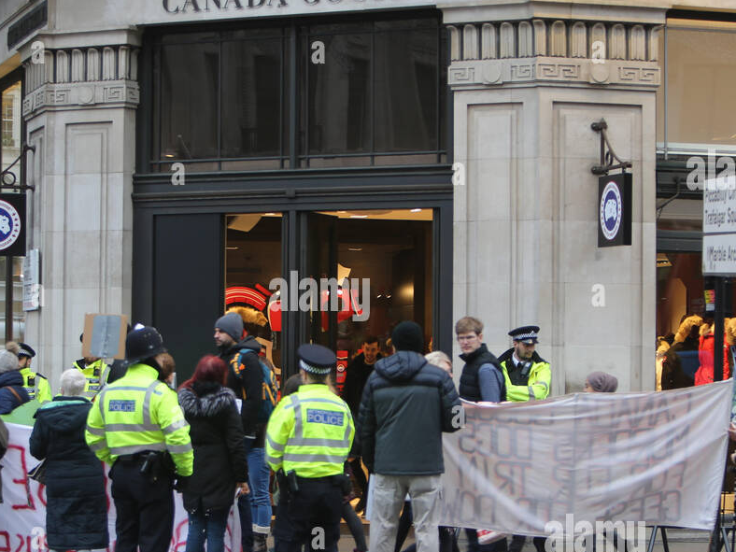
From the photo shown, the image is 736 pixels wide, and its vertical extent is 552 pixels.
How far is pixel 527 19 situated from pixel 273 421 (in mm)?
7380

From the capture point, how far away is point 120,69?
58.0 ft

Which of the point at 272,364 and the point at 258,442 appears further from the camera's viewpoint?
the point at 272,364

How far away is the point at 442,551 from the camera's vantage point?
1239 centimetres

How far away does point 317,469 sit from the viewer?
10.0 metres

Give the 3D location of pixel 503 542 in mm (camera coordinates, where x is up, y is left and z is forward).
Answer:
(-2421, -1237, 13714)

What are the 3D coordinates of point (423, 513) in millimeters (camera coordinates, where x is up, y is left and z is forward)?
(-1728, -405, 10971)

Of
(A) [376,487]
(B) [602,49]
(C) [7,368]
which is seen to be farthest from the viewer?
(B) [602,49]

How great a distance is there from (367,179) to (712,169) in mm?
3791

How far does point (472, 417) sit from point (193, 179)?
615 cm

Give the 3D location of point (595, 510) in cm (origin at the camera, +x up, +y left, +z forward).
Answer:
(-188, -183, 1214)

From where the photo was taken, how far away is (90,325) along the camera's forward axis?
656 inches

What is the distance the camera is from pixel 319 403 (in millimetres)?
10225

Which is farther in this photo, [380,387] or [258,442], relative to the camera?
[258,442]

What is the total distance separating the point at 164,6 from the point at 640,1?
539cm

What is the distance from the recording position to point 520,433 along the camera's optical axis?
12.5 meters

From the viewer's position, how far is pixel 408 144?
16.9m

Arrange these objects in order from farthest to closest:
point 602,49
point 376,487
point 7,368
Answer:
1. point 602,49
2. point 7,368
3. point 376,487

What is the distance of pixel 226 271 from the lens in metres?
17.5

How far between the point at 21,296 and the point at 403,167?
20.1 feet

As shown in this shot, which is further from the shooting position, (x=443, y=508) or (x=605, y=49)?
(x=605, y=49)

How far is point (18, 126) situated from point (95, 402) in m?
10.5

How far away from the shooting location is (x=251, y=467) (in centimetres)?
1441
